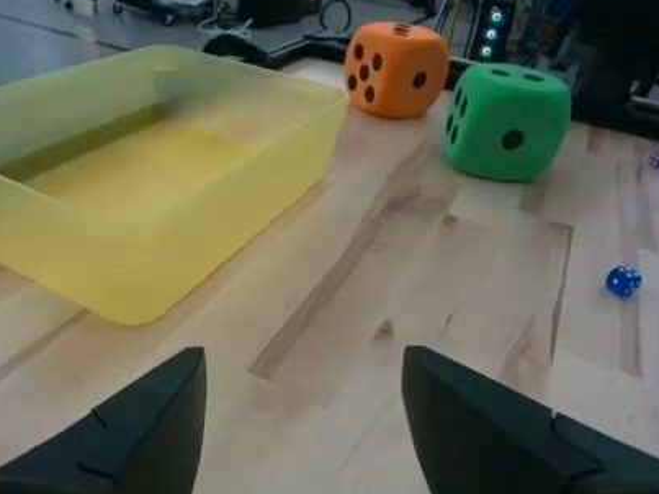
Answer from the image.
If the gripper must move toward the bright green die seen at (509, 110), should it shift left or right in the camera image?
right

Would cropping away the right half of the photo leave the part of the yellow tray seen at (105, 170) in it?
yes

